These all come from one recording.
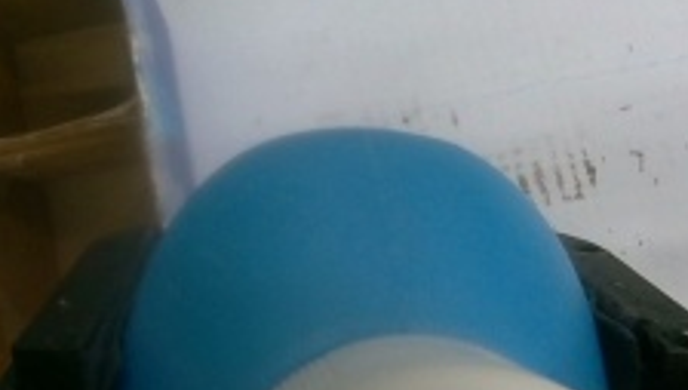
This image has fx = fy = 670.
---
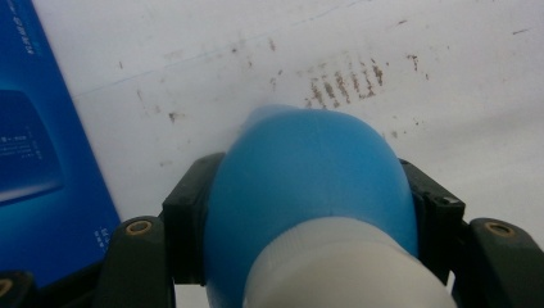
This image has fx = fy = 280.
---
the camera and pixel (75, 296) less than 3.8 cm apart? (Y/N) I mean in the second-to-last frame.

N.

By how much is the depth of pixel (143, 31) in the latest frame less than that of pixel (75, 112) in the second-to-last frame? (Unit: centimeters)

18.2 cm.

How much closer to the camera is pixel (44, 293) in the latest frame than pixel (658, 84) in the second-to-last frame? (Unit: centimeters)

40.0 cm.

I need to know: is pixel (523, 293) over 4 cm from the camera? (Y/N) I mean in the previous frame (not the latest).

Y.

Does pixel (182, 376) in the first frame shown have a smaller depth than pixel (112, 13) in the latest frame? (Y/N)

Y.

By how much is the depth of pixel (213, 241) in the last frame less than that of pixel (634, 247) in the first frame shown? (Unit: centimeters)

37.7 cm.

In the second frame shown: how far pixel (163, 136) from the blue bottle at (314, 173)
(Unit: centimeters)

19.6 cm.

